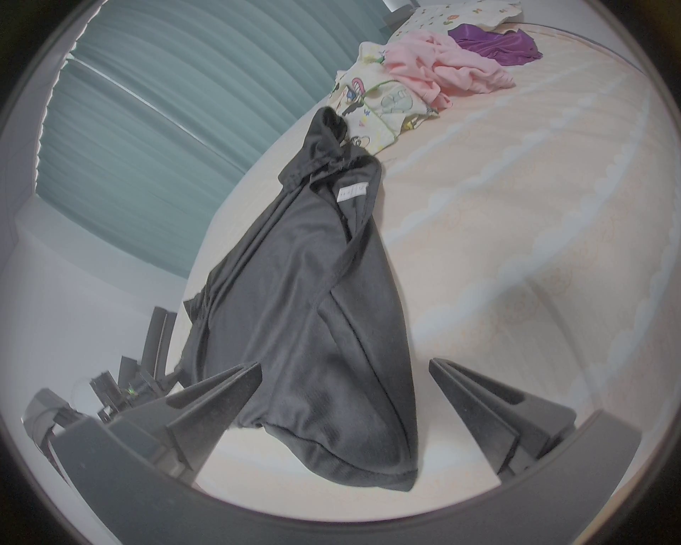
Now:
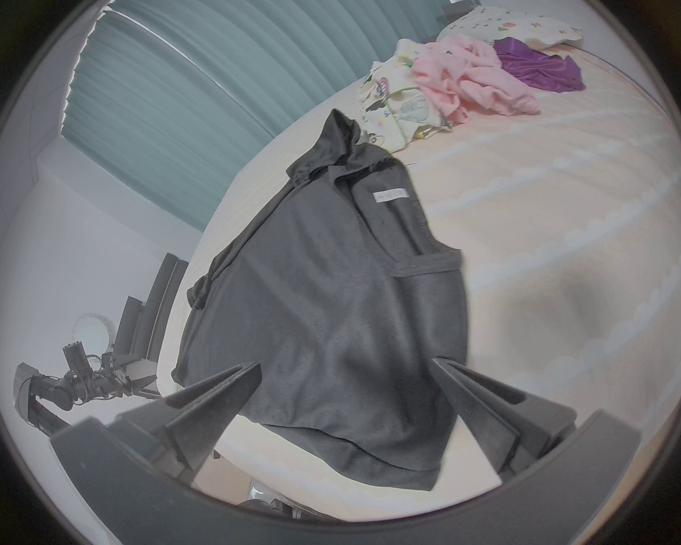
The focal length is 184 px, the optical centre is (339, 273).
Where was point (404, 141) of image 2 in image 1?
[393, 135]
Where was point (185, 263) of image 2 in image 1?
[174, 314]
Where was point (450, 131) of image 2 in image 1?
[438, 116]
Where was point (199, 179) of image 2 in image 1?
[177, 227]
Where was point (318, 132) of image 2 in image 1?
[291, 155]
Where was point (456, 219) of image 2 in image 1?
[487, 195]
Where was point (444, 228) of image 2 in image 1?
[479, 207]
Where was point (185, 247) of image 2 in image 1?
[172, 297]
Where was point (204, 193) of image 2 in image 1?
[184, 240]
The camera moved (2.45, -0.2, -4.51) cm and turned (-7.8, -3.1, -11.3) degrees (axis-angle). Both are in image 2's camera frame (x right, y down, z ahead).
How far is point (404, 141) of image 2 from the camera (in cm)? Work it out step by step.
Same point in image 1: (393, 135)
Lens distortion: too large to triangulate
Depth: about 20.9 cm
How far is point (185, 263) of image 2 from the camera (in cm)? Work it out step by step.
Same point in image 1: (174, 314)
Lens distortion: too large to triangulate
Depth: about 181.0 cm
